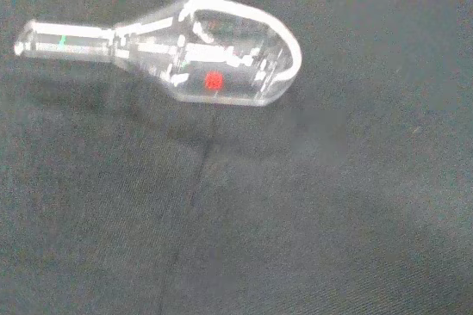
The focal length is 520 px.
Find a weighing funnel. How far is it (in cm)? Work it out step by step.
Pixel: (187, 52)
Opposite edges: (15, 38), (301, 57)
Apparent size = √((301 - 15)² + (57 - 38)²) = 287 px
Physical size ≈ 11.4 cm
Distance = focal length · physical size / apparent size = 520 · 11.4 / 287 = 20.7 cm
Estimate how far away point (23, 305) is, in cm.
16.2
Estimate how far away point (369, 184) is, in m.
0.207
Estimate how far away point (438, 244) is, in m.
0.198
